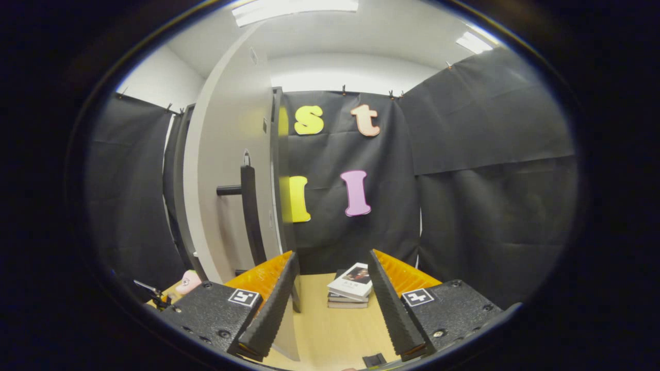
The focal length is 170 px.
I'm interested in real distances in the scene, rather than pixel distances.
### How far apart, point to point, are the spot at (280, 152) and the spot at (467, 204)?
0.851 meters.

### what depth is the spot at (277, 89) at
0.455 meters.

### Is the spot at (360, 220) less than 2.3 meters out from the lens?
Yes.

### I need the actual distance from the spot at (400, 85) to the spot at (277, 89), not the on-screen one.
1.091 meters.

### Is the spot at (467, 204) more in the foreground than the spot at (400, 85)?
Yes.

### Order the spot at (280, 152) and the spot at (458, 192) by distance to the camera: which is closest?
The spot at (280, 152).

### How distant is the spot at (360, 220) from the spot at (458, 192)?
0.578 meters.

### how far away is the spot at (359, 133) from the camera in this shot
0.977 meters.

